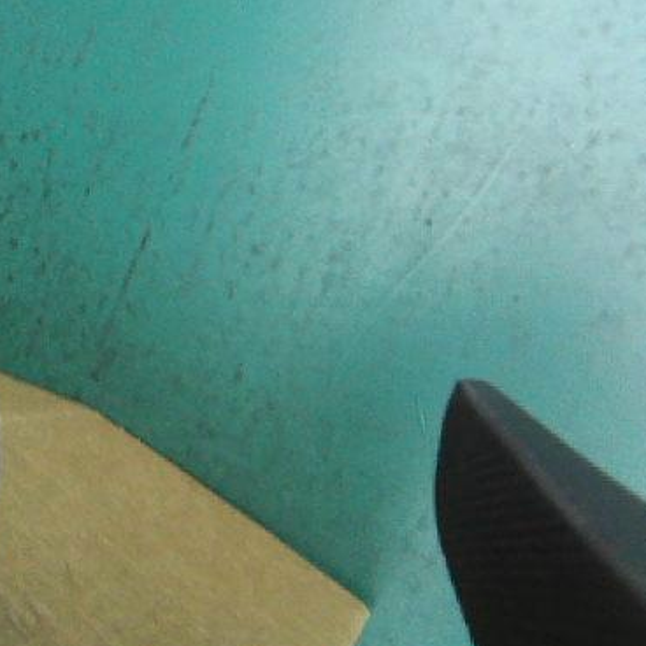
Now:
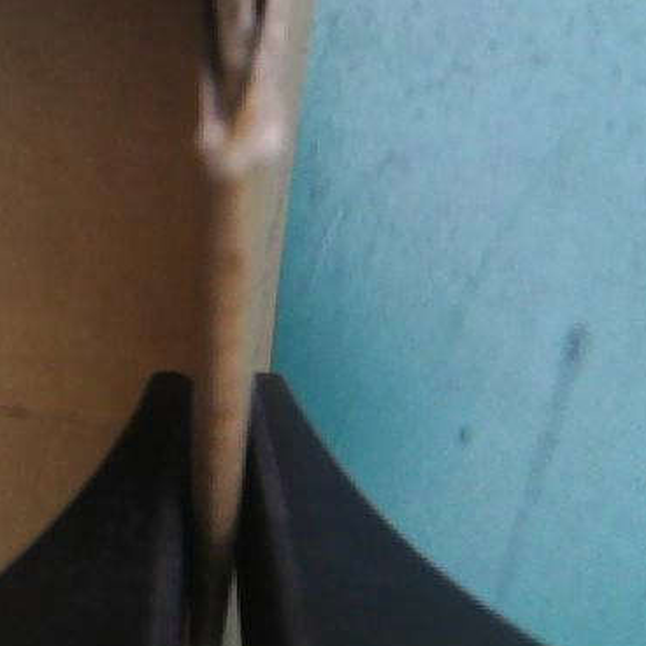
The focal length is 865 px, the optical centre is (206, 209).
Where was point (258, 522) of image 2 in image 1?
on the gripper
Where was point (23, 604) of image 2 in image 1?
on the gripper
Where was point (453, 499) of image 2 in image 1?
out of view
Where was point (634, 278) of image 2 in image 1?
out of view
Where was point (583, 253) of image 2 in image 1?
out of view
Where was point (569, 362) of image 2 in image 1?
out of view
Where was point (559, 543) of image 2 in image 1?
out of view
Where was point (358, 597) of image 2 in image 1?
on the gripper
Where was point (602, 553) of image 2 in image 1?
out of view
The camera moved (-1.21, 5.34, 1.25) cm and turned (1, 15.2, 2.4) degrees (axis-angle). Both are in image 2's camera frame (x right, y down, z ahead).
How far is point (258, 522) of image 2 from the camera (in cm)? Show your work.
In image 1: it moves with the camera, so can't triangulate
Depth ≈ 8.5 cm
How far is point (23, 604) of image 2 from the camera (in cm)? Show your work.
In image 1: it moves with the camera, so can't triangulate
Depth ≈ 6.8 cm
